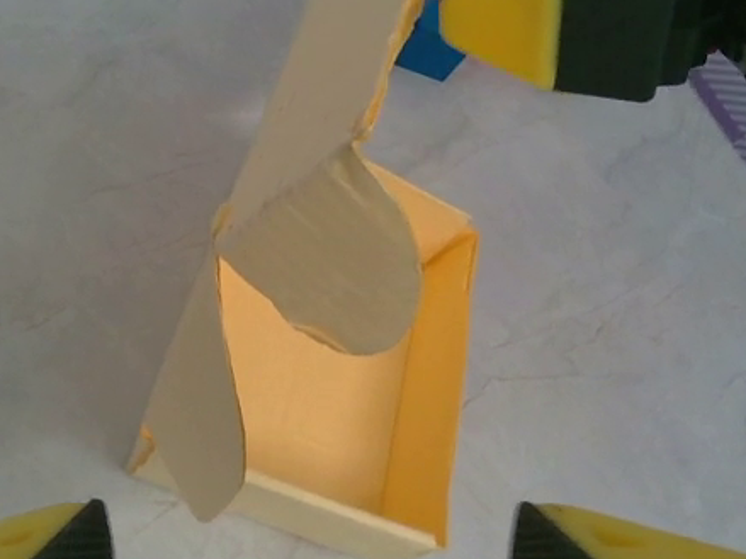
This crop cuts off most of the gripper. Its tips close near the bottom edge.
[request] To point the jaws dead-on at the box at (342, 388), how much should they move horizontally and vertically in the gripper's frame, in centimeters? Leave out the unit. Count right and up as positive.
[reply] [1.5, -9.1]
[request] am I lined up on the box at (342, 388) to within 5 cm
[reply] nope
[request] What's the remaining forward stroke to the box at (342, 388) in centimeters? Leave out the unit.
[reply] 16.9
